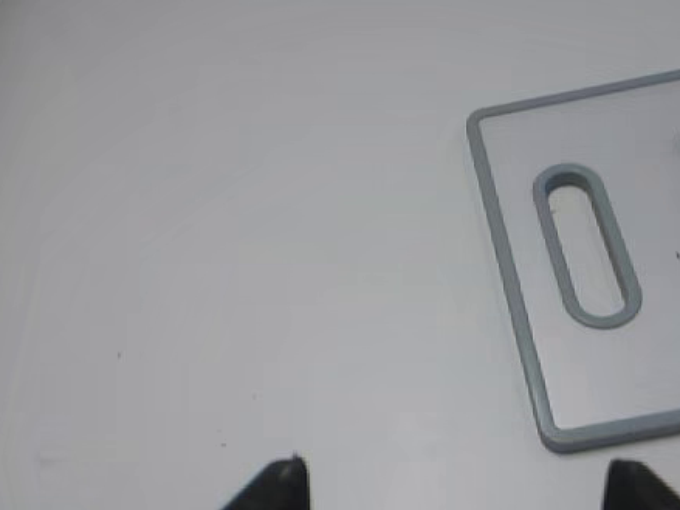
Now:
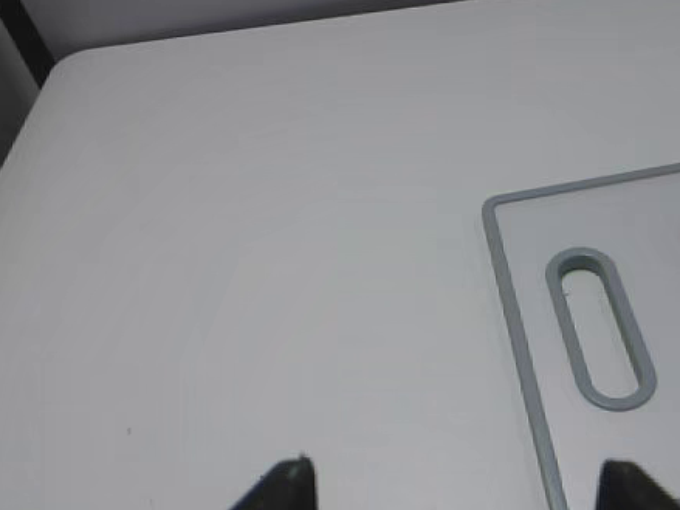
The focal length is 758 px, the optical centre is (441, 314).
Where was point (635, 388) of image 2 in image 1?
[621, 306]
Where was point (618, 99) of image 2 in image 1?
[608, 2]
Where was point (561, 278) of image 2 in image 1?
[548, 194]
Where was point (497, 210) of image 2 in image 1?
[483, 123]
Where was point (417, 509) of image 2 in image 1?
[407, 426]
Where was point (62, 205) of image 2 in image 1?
[31, 119]
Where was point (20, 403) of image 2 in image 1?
[5, 327]
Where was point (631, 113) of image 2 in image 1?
[621, 18]
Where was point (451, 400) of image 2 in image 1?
[439, 320]
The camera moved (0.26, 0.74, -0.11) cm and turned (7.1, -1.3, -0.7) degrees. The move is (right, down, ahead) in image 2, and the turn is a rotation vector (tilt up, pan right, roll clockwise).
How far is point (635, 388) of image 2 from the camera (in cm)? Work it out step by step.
In image 1: (621, 306)
Lens distortion: small
Without the rotation = (621, 306) rotated by (-7.1, 1.3, 0.7) degrees = (640, 403)
Parallax in y = 403 − 388 = 15 px
Pixels from centre = 403 − 314 = 89 px
Depth = (focal length × move down − pixels from centre × move ahead) ÷ parallax = (758 × 0.74 − 89 × (-0.11)) ÷ 15 = (560.92 − (-9.79)) ÷ 15 = 570.71 ÷ 15 = 38.0 cm
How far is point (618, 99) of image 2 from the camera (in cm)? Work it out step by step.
In image 1: (608, 2)
Lens distortion: small
Without the rotation = (608, 2) rotated by (-7.1, 1.3, 0.7) degrees = (622, 108)
Parallax in y = 108 − 99 = 9 px, too small to triangulate
Estimated depth ≈ 54.6 cm
